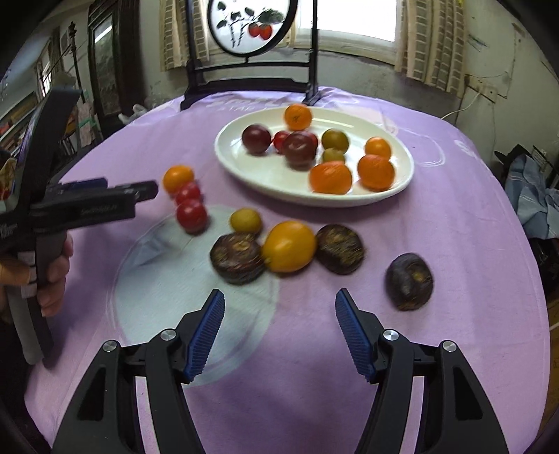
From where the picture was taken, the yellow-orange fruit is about 148 millimeters away.
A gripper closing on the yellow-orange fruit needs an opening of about 39 millimeters.
